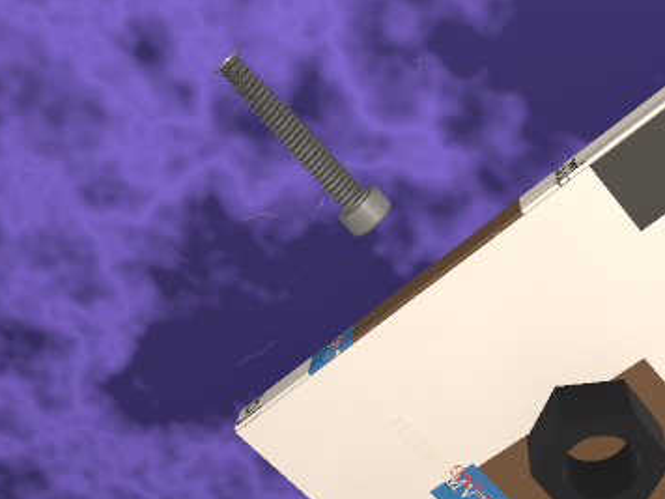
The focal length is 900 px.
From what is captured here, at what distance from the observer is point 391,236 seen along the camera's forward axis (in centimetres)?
23.7

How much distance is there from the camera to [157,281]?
0.251 metres

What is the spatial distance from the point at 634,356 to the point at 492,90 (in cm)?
7.9

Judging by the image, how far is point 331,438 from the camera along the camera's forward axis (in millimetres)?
253

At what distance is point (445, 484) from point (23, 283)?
130mm

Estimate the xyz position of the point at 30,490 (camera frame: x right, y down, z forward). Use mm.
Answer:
(-93, 75, 286)

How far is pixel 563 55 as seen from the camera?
0.700ft

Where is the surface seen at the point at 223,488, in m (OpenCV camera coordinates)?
(-0.034, 0.073, 0.277)

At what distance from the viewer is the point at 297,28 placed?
8.64 inches

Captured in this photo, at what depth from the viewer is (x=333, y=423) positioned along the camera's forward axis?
25.0cm

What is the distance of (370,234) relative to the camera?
0.238 metres

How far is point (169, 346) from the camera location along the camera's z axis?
0.849 ft
